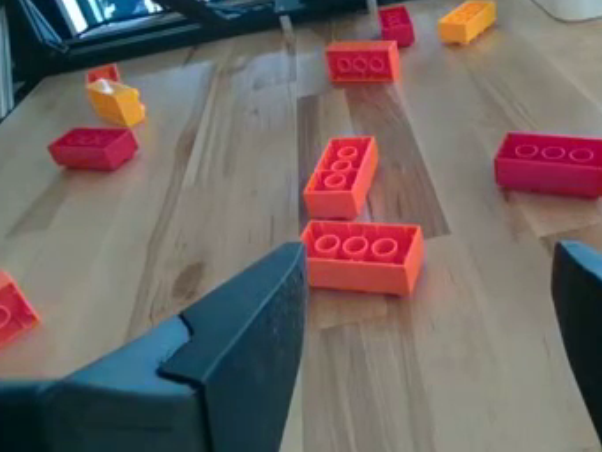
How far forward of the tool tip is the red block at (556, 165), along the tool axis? About 0.214m.
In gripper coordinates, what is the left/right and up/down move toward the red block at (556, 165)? 0.090m right, 0.058m down.
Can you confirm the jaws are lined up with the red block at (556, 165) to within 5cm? no
